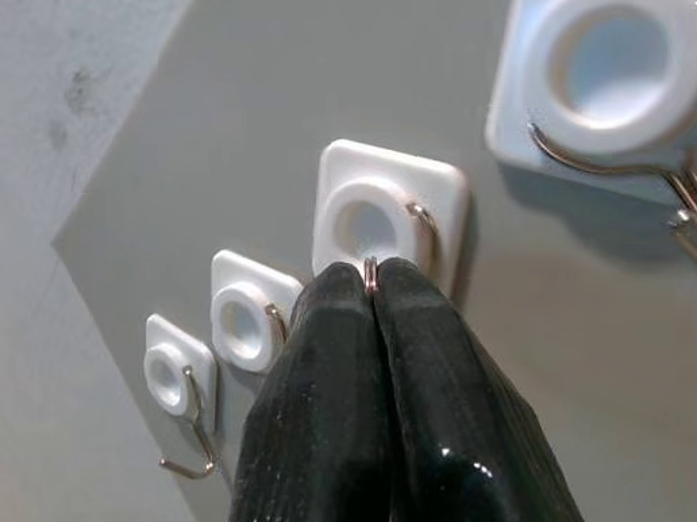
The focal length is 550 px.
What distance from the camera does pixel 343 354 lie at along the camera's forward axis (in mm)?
68

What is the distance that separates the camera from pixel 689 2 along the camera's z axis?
0.261 ft

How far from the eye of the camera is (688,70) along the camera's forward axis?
0.270 ft

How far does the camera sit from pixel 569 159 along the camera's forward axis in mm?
98

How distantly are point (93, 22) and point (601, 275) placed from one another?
18.8 cm

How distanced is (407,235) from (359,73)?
0.039 meters

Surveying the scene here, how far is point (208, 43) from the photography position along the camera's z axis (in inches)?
6.20

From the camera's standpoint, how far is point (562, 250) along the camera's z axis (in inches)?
4.29

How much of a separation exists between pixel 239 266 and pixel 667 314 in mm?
113

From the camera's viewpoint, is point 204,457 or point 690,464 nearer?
point 690,464

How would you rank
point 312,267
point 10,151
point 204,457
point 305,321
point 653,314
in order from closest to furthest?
point 305,321 < point 653,314 < point 312,267 < point 204,457 < point 10,151

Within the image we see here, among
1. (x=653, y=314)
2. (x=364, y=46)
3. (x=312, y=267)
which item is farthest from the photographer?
(x=312, y=267)

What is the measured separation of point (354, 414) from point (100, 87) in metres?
0.189

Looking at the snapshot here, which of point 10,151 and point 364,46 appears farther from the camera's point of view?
point 10,151

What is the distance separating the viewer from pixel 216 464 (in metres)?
0.217

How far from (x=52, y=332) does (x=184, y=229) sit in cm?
16.2

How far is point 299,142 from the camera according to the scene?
0.470 ft

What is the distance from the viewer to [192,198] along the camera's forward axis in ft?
0.590

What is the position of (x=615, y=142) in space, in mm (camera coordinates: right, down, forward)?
(43, -19, 91)

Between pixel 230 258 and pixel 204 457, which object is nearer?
pixel 230 258

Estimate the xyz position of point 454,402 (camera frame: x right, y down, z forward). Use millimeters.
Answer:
(12, 16, 62)

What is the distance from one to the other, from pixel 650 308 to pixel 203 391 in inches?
5.99

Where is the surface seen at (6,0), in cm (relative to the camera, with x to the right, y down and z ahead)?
(-14.9, -11.3, 23.2)
